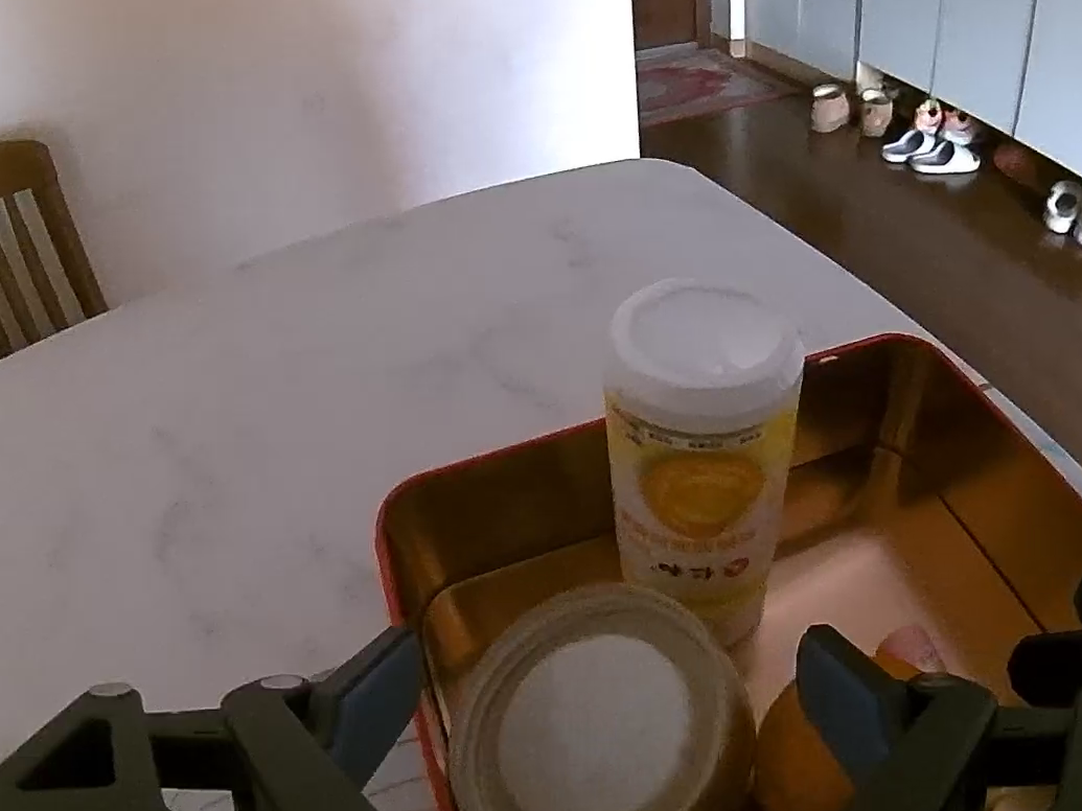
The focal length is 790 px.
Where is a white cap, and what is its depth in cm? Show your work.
Pixel: (697, 357)
Opposite edges: (610, 339), (800, 375)
Size in pixels = sqrt((800 - 610)^2 + (375 - 339)^2) = 193 px
Real size: about 4.2 cm
Depth = focal length * real size / size in pixels = 790 * 4.2 / 193 = 17.2 cm
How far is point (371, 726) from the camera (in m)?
0.119
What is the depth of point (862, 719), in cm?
11.2
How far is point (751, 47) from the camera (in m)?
2.673
